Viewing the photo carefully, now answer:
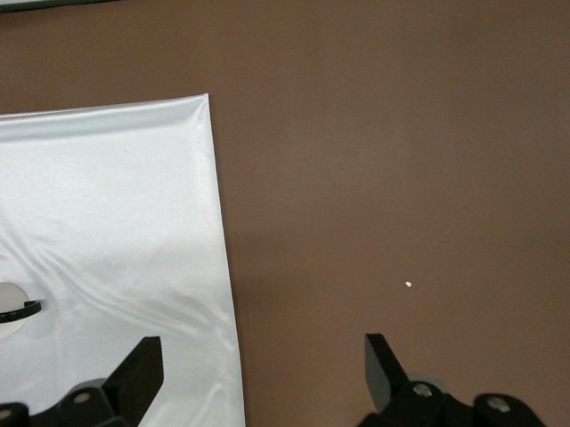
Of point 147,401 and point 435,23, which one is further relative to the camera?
point 435,23

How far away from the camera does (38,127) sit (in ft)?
1.86

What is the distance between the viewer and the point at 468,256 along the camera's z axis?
1.928 ft

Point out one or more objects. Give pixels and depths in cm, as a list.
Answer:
- mug [10, 298]: 57.5 cm
- cloth [117, 205]: 57.6 cm

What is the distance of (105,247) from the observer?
1.901 ft

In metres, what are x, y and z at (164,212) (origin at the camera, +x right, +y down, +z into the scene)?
(-0.206, -0.005, 0.577)

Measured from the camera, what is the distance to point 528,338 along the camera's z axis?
1.954 feet

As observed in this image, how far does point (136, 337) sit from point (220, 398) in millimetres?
179

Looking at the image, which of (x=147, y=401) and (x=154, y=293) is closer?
(x=147, y=401)

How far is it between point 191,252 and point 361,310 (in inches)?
12.08

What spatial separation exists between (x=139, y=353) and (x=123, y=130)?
525 millimetres

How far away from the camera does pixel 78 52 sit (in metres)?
0.56

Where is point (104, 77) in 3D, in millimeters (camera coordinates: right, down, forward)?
(-303, -228, 567)

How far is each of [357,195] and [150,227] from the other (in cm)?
35.2

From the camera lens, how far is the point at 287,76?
57.0 centimetres

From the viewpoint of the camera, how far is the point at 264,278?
0.59 meters

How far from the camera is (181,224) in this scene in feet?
1.90
